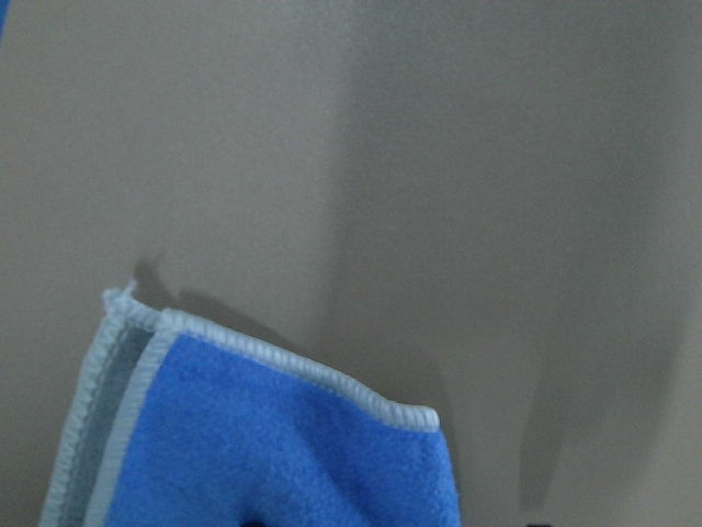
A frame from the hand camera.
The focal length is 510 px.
Determine whether the spot at (106,306) is located at a distance greater than 10 centimetres from the camera.
1) Yes 2) No
1
What is the depth value of the spot at (234,182)?
1) 10 centimetres 2) 15 centimetres
2
Taking depth into account, what's the distance between the spot at (376,262) and the spot at (234,182)?
1) 22 centimetres 2) 2 centimetres 3) 10 centimetres 4) 5 centimetres
4
Estimate the distance that separates the spot at (221,497) and the spot at (106,306).
1) 4 centimetres 2) 2 centimetres 3) 6 centimetres
3
Checking: how far is the spot at (221,497) from my camera right now?
1) 30 centimetres 2) 20 centimetres 3) 43 centimetres 4) 14 centimetres
4
Camera-to-spot at (376,262) range?
1) 16 centimetres 2) 7 centimetres 3) 2 centimetres 4) 3 centimetres
1
